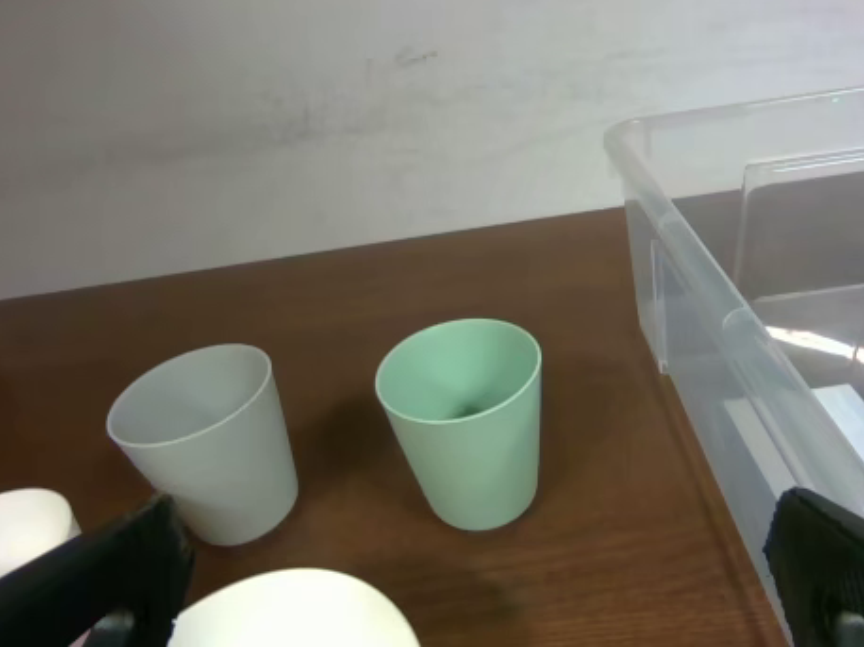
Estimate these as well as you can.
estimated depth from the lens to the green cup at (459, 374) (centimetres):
32.5
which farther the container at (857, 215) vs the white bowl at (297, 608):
container
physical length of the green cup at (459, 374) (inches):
4.0
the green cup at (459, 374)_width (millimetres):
65
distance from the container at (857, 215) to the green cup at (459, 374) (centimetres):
29.3
